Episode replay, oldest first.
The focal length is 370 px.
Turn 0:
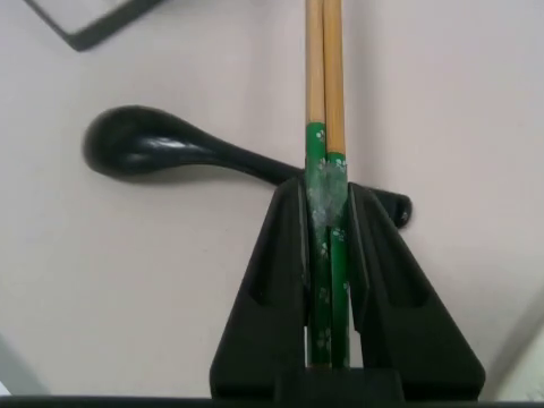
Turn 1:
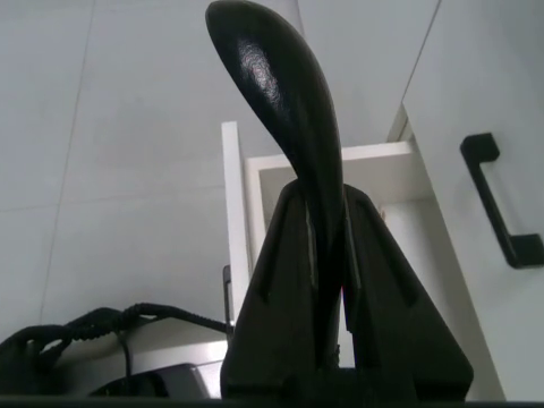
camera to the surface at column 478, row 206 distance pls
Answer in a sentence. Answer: The surface at column 478, row 206 sits 28.8 cm from the camera.
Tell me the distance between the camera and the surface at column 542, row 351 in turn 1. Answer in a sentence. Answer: The scene depth at the surface at column 542, row 351 in turn 1 is 23.5 cm.
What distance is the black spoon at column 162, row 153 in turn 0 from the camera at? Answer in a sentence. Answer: The camera sees the black spoon at column 162, row 153 in turn 0 at a depth of 19.7 cm.
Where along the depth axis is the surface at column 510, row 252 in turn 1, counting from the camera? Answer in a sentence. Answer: From where the picture was taken, the surface at column 510, row 252 in turn 1 is about 22.7 cm away.
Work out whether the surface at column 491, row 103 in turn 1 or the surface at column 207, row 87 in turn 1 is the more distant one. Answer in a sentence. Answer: Looking at the surface at column 491, row 103 in turn 1 and the surface at column 207, row 87 in turn 1, the one further back is the surface at column 207, row 87 in turn 1.
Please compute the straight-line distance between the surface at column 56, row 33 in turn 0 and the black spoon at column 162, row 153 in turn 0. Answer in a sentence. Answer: distance from the surface at column 56, row 33 in turn 0 to the black spoon at column 162, row 153 in turn 0 is roughly 14.3 cm
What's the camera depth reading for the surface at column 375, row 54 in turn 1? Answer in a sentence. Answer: The range from the camera to the surface at column 375, row 54 in turn 1 is 49.1 cm.
